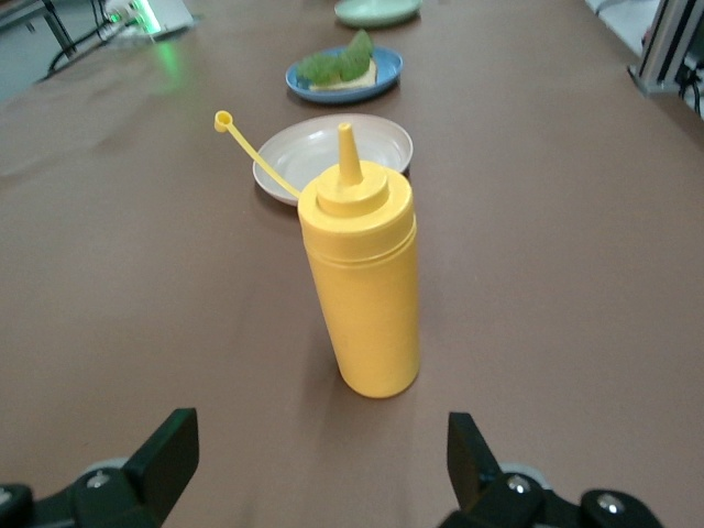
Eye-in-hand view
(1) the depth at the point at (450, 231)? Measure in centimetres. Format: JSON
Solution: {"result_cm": 43.5}
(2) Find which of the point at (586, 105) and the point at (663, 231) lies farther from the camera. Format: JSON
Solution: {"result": "point at (586, 105)"}
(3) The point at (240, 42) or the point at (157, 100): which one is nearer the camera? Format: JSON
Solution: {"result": "point at (157, 100)"}
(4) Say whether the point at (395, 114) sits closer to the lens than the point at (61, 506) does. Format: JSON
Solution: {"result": false}
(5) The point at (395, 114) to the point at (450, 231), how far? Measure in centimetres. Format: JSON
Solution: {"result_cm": 27.1}
